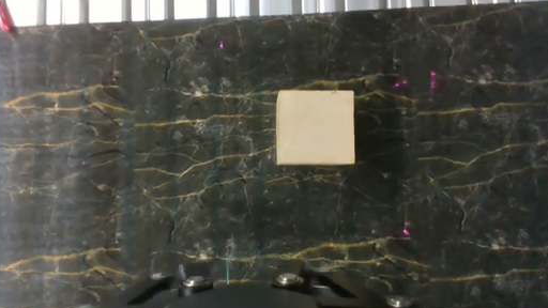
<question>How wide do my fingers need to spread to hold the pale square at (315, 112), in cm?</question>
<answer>6.1 cm</answer>
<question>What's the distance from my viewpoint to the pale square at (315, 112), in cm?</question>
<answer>38.2 cm</answer>
